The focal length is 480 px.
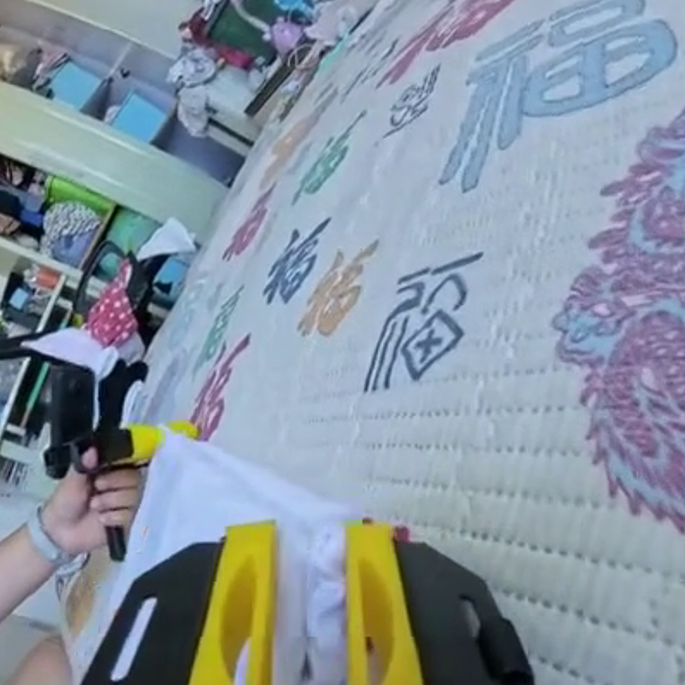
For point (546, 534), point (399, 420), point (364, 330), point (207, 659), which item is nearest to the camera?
point (207, 659)

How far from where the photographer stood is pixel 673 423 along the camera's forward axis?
88 millimetres

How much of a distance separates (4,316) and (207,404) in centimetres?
226.9

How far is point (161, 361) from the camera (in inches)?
26.91

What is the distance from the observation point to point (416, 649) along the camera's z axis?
0.07m

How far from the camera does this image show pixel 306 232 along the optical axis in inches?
13.91

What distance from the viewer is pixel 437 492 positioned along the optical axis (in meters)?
0.13

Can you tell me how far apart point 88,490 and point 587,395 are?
16.57 inches

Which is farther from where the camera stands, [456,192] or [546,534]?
[456,192]

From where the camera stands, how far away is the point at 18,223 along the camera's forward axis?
1.93 m

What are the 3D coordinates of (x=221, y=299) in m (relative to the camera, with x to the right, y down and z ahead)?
(-0.124, -0.049, 0.514)

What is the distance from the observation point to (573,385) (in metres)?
0.11

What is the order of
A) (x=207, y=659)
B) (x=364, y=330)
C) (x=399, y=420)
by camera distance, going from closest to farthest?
(x=207, y=659)
(x=399, y=420)
(x=364, y=330)

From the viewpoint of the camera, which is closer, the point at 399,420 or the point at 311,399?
the point at 399,420

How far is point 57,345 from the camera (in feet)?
3.83

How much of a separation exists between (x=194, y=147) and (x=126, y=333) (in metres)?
1.58

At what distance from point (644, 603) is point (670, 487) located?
0.076 ft

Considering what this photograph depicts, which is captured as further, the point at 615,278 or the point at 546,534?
the point at 615,278

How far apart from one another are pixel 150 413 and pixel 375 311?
1.476 ft

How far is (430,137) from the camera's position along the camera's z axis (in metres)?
0.27

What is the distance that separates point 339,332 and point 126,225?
7.287 feet

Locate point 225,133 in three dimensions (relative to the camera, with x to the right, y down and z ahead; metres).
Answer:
(-0.419, -0.821, 1.843)

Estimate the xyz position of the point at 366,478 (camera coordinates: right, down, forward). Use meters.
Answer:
(0.008, 0.045, 0.159)
